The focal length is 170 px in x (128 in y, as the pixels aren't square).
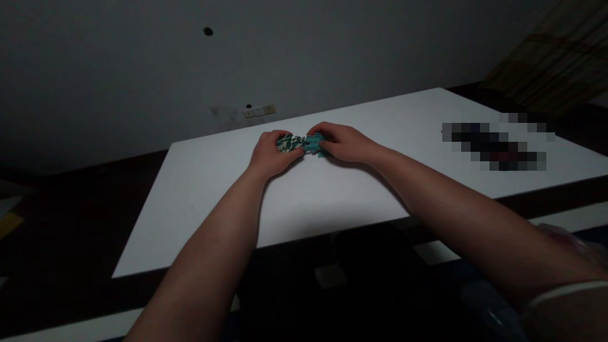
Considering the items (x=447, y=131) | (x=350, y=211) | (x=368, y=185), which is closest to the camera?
(x=350, y=211)

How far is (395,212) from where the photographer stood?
30.7 cm

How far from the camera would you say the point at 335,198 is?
0.333m

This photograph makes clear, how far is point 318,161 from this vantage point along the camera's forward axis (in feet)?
1.314

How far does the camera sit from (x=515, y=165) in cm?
32.9

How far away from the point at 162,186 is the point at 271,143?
30.7 centimetres

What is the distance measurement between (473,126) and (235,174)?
0.526 metres

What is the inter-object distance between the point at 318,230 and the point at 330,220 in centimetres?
2.9

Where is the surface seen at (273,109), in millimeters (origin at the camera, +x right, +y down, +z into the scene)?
(-227, -596, 1227)

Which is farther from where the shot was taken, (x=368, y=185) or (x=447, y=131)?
(x=447, y=131)

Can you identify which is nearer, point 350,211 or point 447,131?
point 350,211

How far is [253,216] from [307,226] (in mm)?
96

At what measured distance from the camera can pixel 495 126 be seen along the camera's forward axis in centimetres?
34.5

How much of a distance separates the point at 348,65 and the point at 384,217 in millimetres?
1395

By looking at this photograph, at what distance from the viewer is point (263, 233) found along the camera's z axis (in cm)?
30.6

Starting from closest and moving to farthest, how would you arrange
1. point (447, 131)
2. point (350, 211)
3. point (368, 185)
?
point (350, 211), point (368, 185), point (447, 131)

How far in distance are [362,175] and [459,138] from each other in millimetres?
246

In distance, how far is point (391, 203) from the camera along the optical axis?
315 millimetres

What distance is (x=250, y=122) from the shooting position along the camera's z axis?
1264 mm

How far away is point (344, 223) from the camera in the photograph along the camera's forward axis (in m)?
0.305

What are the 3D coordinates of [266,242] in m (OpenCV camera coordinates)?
(-0.065, 0.163, 0.299)

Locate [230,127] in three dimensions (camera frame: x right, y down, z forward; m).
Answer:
(-0.570, -0.445, 1.281)
